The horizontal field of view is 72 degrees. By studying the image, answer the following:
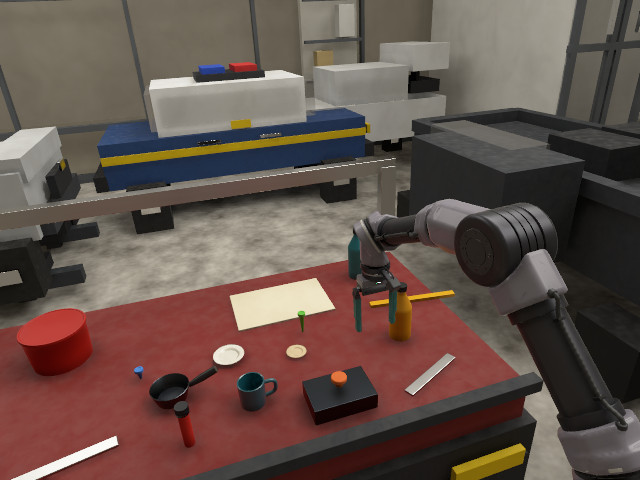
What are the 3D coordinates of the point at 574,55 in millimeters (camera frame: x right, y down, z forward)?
(2492, -1806, 4347)

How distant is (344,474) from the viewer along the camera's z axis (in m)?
1.18

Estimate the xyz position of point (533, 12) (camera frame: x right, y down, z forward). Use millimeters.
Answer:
(2241, -2388, 4661)

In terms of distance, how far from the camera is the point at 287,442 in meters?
1.13

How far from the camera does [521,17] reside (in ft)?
15.83

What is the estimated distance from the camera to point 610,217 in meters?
2.31

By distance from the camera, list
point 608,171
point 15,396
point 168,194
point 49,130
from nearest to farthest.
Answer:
point 15,396, point 168,194, point 608,171, point 49,130

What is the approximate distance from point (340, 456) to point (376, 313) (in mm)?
574

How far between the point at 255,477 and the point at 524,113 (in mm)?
4099

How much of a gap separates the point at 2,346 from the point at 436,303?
154.9 cm

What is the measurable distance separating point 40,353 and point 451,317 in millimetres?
1336

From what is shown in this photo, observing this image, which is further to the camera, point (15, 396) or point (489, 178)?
point (489, 178)

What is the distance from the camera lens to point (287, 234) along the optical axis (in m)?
4.30

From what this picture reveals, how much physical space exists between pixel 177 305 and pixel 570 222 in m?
2.13

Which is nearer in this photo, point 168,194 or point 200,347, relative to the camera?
point 200,347

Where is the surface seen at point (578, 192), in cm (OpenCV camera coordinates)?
(140.5, -25.8, 241.3)

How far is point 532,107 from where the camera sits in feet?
16.08

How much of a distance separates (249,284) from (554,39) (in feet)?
14.23

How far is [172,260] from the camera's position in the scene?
3.92m

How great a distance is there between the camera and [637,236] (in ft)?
7.18

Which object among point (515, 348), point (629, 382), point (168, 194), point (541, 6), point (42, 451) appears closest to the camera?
point (42, 451)

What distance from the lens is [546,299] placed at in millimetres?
585
